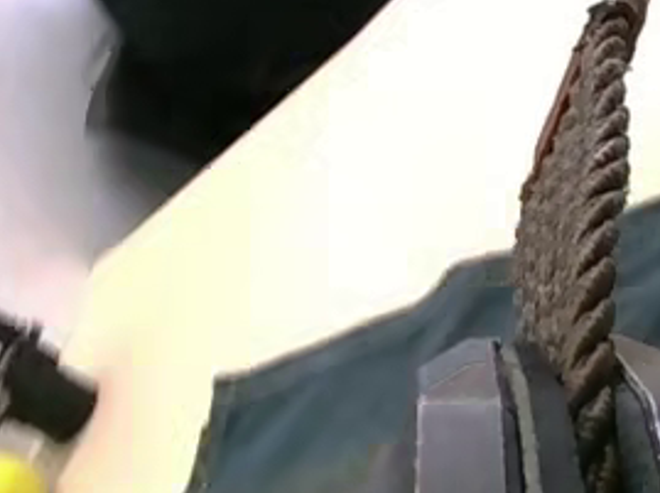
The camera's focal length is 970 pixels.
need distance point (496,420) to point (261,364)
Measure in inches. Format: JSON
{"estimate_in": 19.2}
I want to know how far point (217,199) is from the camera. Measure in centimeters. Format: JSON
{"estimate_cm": 80.9}
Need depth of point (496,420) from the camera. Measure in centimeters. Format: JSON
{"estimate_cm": 7.0}
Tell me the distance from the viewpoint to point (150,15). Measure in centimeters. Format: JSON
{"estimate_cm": 96.3}
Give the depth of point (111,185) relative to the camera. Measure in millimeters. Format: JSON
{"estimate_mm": 1011}
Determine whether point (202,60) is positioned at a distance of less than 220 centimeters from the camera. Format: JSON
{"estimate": true}
